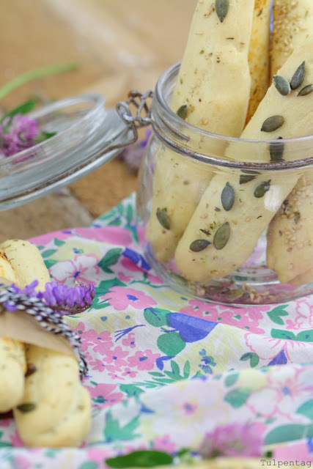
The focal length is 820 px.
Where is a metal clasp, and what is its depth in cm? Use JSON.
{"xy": [138, 116], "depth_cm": 45.9}
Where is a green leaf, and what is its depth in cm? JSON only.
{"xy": [141, 459], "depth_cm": 32.7}
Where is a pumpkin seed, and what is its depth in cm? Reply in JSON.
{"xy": [298, 76], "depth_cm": 38.4}
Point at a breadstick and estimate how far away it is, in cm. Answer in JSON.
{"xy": [50, 376], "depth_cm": 33.8}
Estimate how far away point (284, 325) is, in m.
0.433
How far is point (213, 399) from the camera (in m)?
0.347
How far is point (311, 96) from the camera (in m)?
0.386
